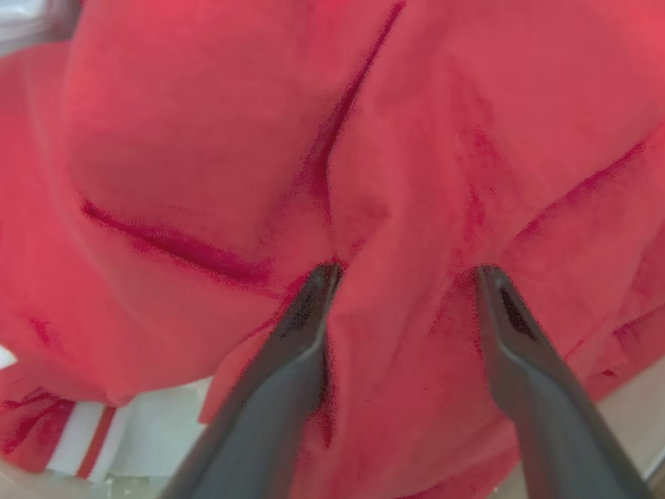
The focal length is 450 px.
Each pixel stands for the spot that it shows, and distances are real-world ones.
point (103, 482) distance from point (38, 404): 3.1 centimetres
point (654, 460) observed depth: 10.0 centimetres
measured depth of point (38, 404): 14.7 centimetres
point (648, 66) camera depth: 8.8 centimetres
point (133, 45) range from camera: 8.7 centimetres
